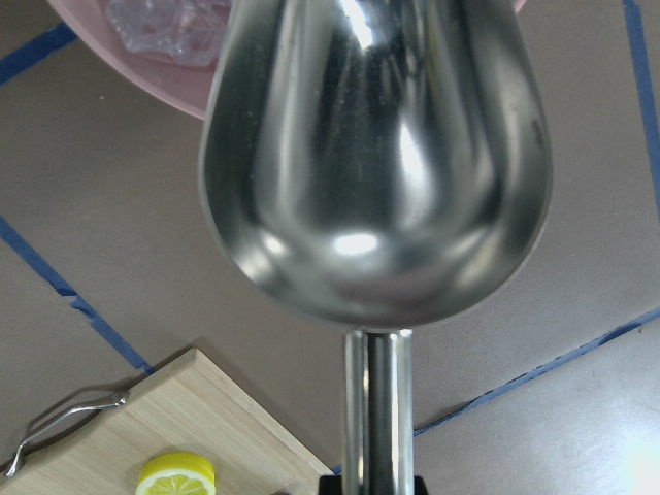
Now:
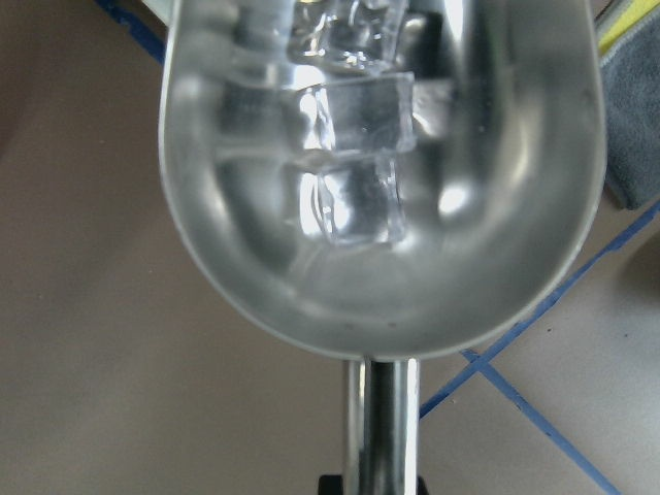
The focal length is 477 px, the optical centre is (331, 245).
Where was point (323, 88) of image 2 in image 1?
out of view
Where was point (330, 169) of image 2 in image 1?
out of view
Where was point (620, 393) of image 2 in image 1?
out of view
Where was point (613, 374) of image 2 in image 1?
out of view
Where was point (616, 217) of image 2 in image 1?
out of view
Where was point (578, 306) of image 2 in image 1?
out of view
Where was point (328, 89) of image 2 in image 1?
out of view
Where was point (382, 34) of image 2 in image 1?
out of view
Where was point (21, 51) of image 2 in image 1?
out of view
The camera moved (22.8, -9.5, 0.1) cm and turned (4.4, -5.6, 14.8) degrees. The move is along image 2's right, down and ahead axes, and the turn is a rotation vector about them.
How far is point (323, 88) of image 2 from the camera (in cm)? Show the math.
Match in image 1: out of view, so can't triangulate
Depth by eye ≈ 11.7 cm
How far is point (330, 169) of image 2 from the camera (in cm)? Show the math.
Match in image 1: out of view, so can't triangulate
Depth by eye ≈ 11.2 cm
